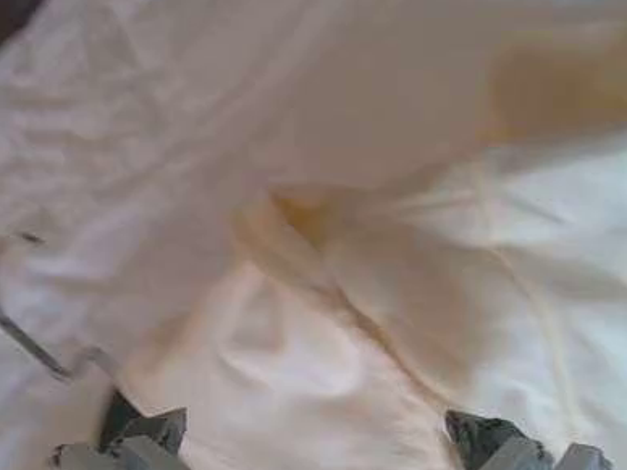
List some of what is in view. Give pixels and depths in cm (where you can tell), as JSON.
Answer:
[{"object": "silver hook", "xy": [28, 339], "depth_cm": 74.6}, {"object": "cloth", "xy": [456, 294]}]

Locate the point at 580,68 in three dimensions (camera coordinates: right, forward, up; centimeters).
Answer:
(16.0, 39.1, 9.9)

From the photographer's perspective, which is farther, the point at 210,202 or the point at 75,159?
the point at 75,159

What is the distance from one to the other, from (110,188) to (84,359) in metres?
0.237

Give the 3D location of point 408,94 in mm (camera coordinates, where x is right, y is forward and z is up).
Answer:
(76, 527, 113)

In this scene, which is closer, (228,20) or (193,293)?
(193,293)

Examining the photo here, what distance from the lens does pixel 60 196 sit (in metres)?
0.888

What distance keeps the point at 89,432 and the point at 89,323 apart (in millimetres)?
137

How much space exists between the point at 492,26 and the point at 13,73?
51.83 inches

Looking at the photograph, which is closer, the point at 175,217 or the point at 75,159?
the point at 175,217

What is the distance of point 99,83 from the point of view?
3.356ft

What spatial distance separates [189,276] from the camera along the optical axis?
59.8 centimetres

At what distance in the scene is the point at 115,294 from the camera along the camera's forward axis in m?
0.673

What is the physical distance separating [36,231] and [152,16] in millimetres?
390

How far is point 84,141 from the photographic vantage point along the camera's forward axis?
3.051ft

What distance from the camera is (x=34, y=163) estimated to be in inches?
41.28

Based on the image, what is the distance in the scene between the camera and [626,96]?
1.229 ft

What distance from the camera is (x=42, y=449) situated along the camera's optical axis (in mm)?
605
